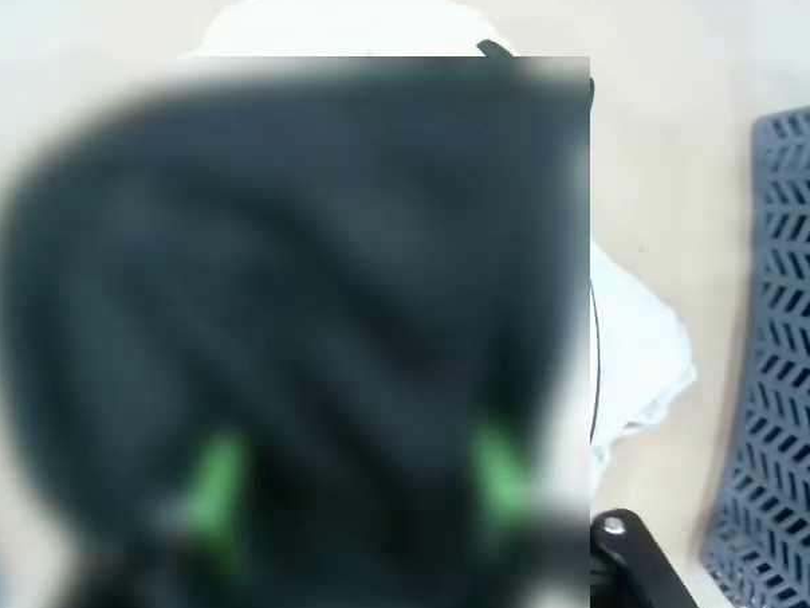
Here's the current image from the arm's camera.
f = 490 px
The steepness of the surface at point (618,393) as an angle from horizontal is 6°.
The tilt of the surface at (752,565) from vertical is 4°.
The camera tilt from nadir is 12°.
